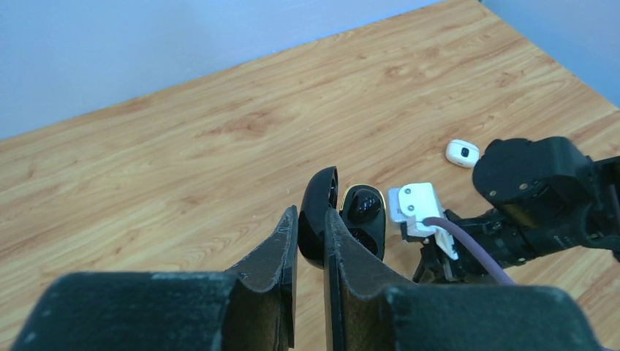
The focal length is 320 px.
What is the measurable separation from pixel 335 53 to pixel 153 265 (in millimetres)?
516

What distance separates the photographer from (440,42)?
2.305 ft

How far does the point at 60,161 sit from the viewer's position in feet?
1.600

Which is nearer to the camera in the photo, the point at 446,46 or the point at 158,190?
the point at 158,190

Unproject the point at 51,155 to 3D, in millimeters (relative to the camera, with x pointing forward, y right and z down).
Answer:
(491, -416, -36)

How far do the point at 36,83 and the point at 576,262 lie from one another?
2.765 feet

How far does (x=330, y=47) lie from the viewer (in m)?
0.666

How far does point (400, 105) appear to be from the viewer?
0.596 meters

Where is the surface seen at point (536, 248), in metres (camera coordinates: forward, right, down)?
(0.279, 0.196, 0.063)

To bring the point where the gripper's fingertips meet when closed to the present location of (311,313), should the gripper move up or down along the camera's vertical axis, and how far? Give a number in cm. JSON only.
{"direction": "down", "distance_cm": 15.6}

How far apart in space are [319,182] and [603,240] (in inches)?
9.53

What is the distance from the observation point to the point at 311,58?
2.108 feet

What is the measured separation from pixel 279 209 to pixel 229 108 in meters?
0.217

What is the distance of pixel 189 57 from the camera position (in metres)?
0.557

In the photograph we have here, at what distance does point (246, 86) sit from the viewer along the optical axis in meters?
0.592

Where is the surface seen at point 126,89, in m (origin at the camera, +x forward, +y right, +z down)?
(0.541, -0.326, -0.153)

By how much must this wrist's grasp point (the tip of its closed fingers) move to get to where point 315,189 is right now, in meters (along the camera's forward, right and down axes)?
(0.000, 0.001, -0.012)

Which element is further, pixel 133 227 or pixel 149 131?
pixel 149 131

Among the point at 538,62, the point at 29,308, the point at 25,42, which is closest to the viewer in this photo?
the point at 29,308

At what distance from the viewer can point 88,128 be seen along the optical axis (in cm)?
52.1

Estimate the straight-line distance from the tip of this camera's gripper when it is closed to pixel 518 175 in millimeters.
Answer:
178

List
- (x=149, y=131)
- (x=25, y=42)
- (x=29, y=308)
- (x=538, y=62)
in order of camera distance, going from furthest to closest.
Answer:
1. (x=538, y=62)
2. (x=149, y=131)
3. (x=25, y=42)
4. (x=29, y=308)

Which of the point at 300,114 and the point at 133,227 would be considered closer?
the point at 133,227

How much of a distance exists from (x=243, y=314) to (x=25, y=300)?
20.11 inches

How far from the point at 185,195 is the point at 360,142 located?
296mm

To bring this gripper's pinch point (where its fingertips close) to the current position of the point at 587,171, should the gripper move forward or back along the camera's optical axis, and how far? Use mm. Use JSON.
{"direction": "forward", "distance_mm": 84}

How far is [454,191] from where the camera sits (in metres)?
0.510
